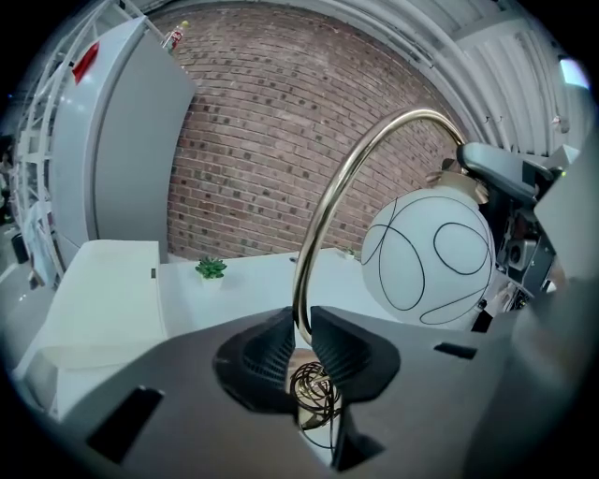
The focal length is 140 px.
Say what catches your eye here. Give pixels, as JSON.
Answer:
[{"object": "table lamp", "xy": [425, 253]}]

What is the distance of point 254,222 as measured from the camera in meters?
0.90

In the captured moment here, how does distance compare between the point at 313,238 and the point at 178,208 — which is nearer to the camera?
the point at 313,238

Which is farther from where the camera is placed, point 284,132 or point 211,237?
point 211,237

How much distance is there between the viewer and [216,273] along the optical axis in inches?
12.50

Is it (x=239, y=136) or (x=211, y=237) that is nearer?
(x=239, y=136)

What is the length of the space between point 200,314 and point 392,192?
1.28 m

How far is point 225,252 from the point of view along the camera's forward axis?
94.5 cm

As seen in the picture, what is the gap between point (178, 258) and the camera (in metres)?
0.90

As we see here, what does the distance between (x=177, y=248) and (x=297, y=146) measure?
1.11m

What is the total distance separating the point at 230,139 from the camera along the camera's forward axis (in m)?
0.68

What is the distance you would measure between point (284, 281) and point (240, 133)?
84.2cm

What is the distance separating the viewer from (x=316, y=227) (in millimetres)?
86

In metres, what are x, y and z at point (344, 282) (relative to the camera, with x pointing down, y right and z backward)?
(0.198, 0.200, -0.615)

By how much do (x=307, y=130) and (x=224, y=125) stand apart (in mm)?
497

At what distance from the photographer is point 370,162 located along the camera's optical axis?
2.781ft

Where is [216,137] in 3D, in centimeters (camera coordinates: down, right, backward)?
(-59.7, -49.8, -65.7)

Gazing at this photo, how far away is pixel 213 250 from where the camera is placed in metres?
0.93
